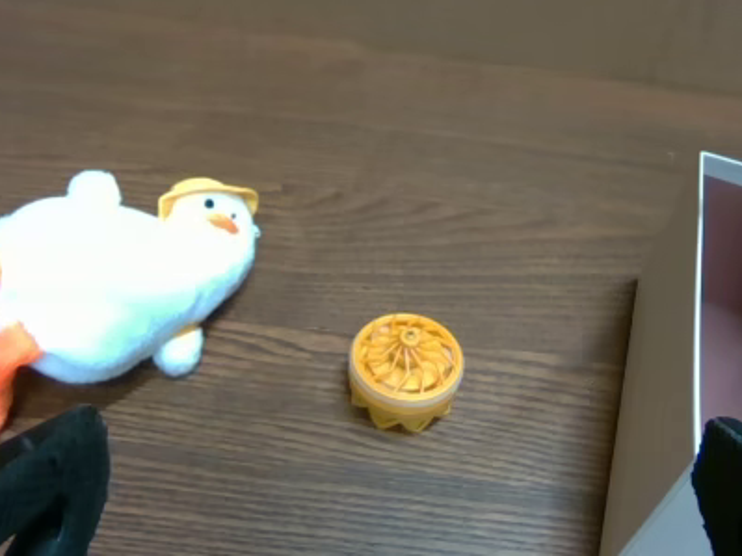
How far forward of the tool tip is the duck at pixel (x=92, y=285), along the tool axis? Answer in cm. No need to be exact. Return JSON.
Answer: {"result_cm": 13}
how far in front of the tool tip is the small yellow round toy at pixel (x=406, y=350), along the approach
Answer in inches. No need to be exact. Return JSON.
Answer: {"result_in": 6}
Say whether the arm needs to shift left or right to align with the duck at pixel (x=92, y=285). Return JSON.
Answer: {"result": "left"}
